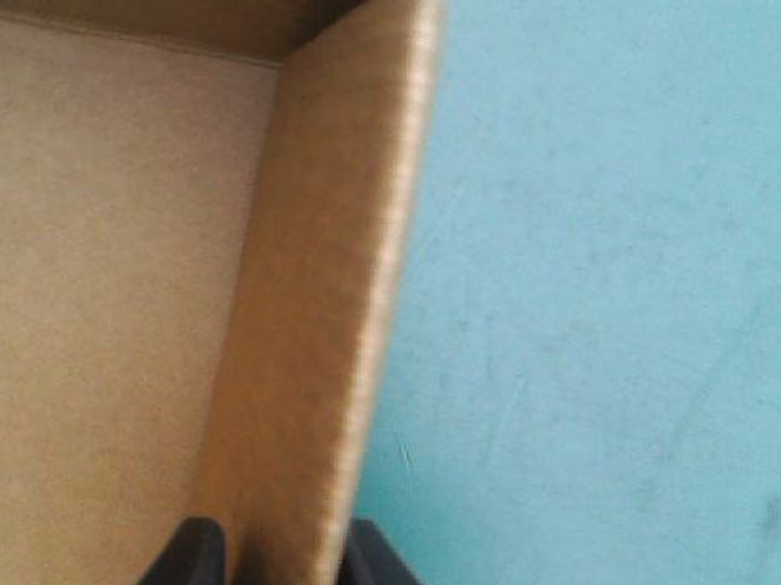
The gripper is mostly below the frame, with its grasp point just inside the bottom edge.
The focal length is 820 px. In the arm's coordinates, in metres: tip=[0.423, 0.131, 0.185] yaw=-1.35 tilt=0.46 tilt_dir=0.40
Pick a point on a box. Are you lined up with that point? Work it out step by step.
Box: at (67, 249)
Spot straight below the gripper: (278, 579)
Error right in the image: about -0.060 m
Error up in the image: about 0.067 m
Image right, in the arm's axes = (cos(yaw), sin(yaw)) = (cos(-1.35), sin(-1.35)) = (0.219, -0.976)
Image up, in the arm's axes = (-sin(yaw), cos(yaw)) = (0.976, 0.219)
Move = error right * image right + error up * image up = -0.060 * (0.219, -0.976) + 0.067 * (0.976, 0.219) = (0.052, 0.073) m
New position = tip + move = (0.423, 0.131) + (0.052, 0.073) = (0.475, 0.204) m
Distance to move = sqrt(0.052^2 + 0.073^2) = 0.090 m
Lined up (within 0.02 m)? 0.090 >= 0.02, so no
